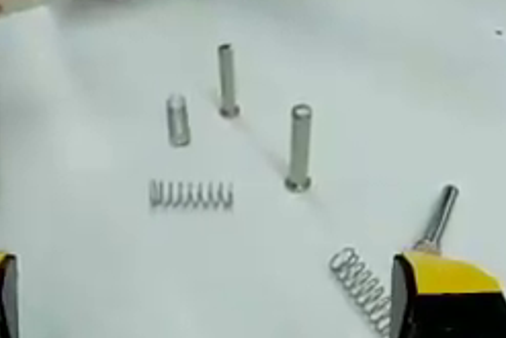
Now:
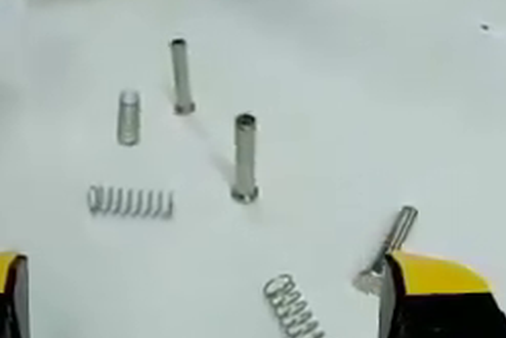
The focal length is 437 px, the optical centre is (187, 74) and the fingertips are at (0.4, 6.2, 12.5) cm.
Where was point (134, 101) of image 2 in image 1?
[181, 106]
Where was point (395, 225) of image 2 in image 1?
[441, 203]
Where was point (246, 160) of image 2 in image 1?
[301, 151]
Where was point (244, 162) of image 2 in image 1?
[299, 153]
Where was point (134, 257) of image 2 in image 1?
[193, 244]
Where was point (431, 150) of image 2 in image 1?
[462, 140]
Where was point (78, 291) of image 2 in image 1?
[135, 278]
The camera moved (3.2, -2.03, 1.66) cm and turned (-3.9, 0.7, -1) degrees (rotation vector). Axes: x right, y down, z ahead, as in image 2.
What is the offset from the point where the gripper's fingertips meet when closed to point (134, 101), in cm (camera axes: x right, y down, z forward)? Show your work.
Same point in image 1: (181, 106)
Lens distortion: small
With the camera's turn undone = (181, 106) rotated by (3.9, -0.7, 1) degrees = (175, 76)
Parallax in x = 175 − 134 = 41 px
Pixels from centre = 175 − 187 = -12 px
Depth = (focal length × move right − pixels from centre × move ahead) ÷ parallax = (437 × 3.2 − (-12) × 1.66) ÷ 41 = (1398.4 − (-19.92)) ÷ 41 = 1418.32 ÷ 41 = 34.6 cm
Right of the camera = (x − centre x) × depth ÷ focal length = (134 − 187) × 34.6 ÷ 437 = -4.2 cm
Down from the camera = (y − centre y) × depth ÷ focal length = (101 − 74) × 34.6 ÷ 437 = 2.1 cm
From the fingertips = (right, down, depth) − fingertips = (-4.2, 2.1, 34.6) − (0.4, 6.2, 12.5) = (-4.6, -4.1, 22.1) cm
Would the fingertips close on that exact spot? no
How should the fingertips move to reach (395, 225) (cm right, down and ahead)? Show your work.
Same point in image 1: (441, 203)
Lens distortion: noticeable, but triangulation still works here
With the camera's turn undone = (441, 203) rotated by (3.9, -0.7, 1) degrees = (428, 175)
Parallax in y = 175 − 225 = -50 px
Pixels from centre = 175 − 74 = 101 px
Depth = (focal length × move down − pixels from centre × move ahead) ÷ parallax = (437 × (-2.03) − 101 × 1.66) ÷ (-50) = (-887.11 − 167.66) ÷ (-50) = -1054.77 ÷ (-50) = 21.1 cm
Right of the camera ≈ 11.4 cm
Down from the camera ≈ 8.4 cm
From the fingertips = (right, down, depth) − fingertips = (11.4, 8.4, 21.1) − (0.4, 6.2, 12.5) = (11.0, 2.2, 8.6) cm
Would the fingertips close on that exact spot? no
